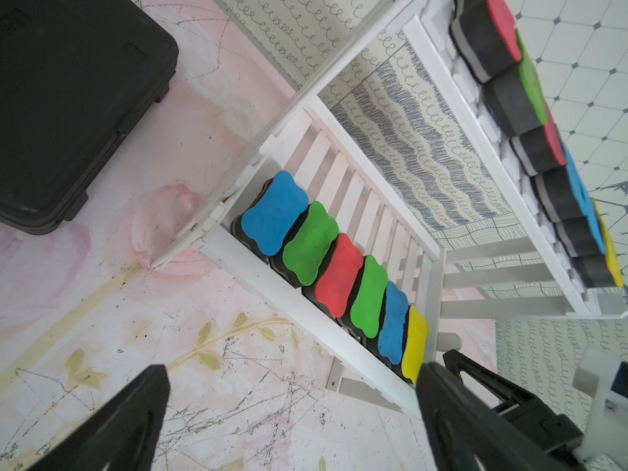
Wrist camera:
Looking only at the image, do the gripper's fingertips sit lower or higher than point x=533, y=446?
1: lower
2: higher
2
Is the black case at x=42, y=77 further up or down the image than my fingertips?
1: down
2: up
2
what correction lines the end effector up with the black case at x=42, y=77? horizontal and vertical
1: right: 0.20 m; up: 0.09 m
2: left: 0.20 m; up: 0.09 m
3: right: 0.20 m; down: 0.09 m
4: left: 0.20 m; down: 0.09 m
2
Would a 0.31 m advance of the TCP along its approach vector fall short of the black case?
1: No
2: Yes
1
